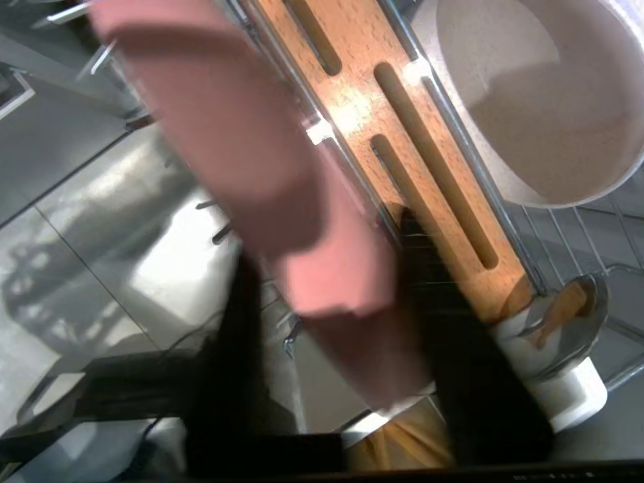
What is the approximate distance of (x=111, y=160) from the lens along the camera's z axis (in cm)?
71.4

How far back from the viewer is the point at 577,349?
182 mm

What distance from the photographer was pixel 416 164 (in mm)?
201

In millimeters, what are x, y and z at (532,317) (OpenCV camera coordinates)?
(99, 36, 213)

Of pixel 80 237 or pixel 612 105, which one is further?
pixel 80 237

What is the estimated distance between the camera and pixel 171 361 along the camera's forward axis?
0.759m

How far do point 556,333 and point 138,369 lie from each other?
71.8cm

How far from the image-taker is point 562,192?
203 mm

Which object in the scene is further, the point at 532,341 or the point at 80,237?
the point at 80,237

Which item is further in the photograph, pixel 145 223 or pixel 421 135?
pixel 145 223

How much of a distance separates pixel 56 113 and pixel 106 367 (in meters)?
0.512

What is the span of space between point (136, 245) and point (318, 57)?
632 mm

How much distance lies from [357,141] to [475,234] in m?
0.072

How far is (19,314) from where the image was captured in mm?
748

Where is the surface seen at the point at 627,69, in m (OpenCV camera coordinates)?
(0.104, -0.059, 0.156)

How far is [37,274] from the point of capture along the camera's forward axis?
29.35 inches

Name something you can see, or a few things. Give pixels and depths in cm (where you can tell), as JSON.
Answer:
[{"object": "dark spoon", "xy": [565, 321], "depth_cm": 19.5}, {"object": "pink bowl", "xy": [245, 134]}, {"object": "off-white bowl", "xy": [547, 101]}, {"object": "bamboo strip", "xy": [426, 181], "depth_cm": 20.2}]

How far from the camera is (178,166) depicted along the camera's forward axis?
728 mm
